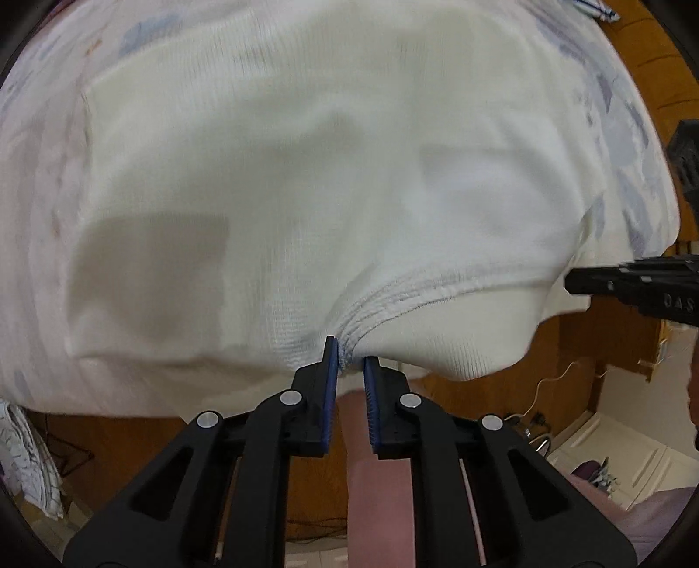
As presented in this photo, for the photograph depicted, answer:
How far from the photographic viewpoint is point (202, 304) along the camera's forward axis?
0.138 metres

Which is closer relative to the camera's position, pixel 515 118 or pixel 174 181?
pixel 174 181

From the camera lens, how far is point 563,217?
0.147 m

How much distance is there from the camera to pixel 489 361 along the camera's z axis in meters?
0.104

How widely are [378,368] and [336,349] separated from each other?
0.021 meters

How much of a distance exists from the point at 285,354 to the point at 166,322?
3.08 inches

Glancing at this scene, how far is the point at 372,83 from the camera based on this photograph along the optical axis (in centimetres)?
13.5

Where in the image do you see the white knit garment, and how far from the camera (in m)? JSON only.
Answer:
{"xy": [305, 174], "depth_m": 0.139}

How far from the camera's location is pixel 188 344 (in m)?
0.138

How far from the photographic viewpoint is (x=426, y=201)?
0.145m

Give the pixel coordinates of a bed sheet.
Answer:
[624, 144]

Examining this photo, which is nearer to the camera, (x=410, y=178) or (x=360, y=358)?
(x=360, y=358)

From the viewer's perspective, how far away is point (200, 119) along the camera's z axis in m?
0.121

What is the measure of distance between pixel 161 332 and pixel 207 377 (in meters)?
0.041

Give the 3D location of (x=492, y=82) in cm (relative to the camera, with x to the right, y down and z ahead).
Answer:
(11.7, -16.1, 14.9)

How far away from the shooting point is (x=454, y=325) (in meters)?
0.110

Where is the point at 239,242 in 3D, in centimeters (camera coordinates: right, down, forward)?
(-6.0, -2.1, 13.8)

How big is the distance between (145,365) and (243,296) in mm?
89
